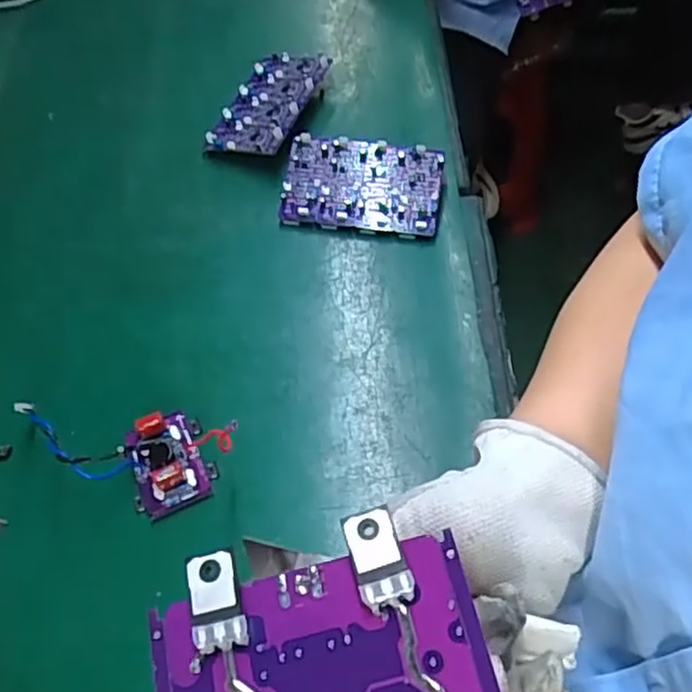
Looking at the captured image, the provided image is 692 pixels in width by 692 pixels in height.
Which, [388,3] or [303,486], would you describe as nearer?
[303,486]

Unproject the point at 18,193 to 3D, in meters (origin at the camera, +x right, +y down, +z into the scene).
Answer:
(-0.424, -0.198, 0.890)

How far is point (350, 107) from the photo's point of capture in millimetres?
970

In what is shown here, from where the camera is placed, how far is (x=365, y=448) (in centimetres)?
70.2

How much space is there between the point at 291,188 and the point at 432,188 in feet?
0.569

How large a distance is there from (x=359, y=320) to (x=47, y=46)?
69.6 cm

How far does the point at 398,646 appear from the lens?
201mm

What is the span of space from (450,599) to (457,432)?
1.659 feet

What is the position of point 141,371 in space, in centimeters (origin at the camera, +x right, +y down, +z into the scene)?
(-22.0, 2.7, 74.0)

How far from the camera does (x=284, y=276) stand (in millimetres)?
816

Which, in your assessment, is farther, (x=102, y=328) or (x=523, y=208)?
(x=523, y=208)

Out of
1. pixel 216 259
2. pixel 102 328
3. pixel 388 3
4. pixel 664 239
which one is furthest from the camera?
pixel 388 3

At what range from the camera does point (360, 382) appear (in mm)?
738

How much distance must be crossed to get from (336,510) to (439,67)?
0.672 m

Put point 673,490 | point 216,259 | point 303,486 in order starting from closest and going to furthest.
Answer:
point 673,490 → point 303,486 → point 216,259

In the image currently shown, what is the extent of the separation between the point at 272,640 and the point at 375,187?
0.697 meters

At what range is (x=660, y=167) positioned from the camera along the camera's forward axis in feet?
1.154

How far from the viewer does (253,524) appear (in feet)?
2.163

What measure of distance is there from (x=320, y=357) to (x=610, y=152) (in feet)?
4.379

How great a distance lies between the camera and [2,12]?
1116 mm

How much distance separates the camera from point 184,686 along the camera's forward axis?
204mm

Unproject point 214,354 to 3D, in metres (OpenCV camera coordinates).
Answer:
(-0.147, 0.009, 0.766)

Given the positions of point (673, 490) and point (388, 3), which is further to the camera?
point (388, 3)
